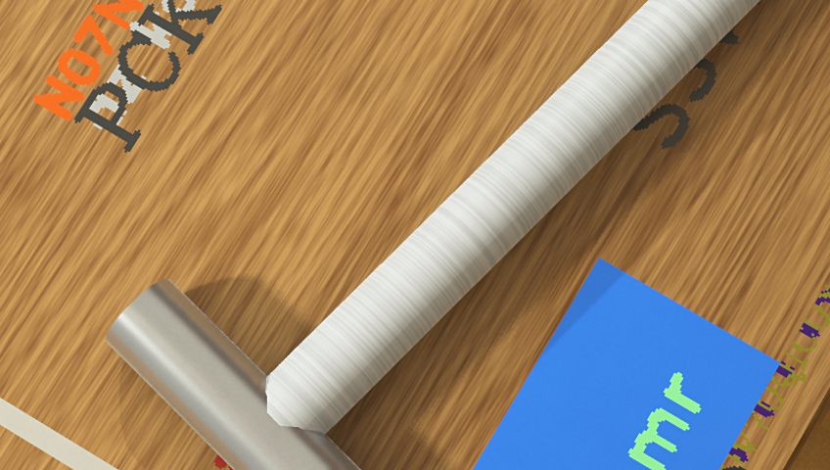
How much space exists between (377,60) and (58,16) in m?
0.103

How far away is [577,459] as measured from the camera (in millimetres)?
717

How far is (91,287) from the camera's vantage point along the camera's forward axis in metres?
0.730

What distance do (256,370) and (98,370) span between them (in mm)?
54

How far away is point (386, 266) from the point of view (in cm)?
70.9

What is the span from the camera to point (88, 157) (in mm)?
739

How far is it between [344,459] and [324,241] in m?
0.074

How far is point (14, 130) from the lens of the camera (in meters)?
0.741

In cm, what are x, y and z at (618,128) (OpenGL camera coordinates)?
(6.2, 3.2, -71.9)

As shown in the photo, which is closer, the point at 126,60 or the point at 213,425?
the point at 213,425

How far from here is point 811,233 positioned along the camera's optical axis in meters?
0.732

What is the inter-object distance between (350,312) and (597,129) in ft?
0.307

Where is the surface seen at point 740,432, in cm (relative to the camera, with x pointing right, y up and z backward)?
(9.9, -6.0, -71.8)

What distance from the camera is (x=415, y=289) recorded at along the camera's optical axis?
2.306 ft

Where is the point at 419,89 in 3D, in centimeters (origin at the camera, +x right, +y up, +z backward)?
(0.1, 4.6, -74.3)

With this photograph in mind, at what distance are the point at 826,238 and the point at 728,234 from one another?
0.100 feet

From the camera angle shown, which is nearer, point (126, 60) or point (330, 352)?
point (330, 352)

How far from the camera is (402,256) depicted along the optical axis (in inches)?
27.87

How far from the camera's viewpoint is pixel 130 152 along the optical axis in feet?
2.424

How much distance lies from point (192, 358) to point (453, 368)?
8.2cm
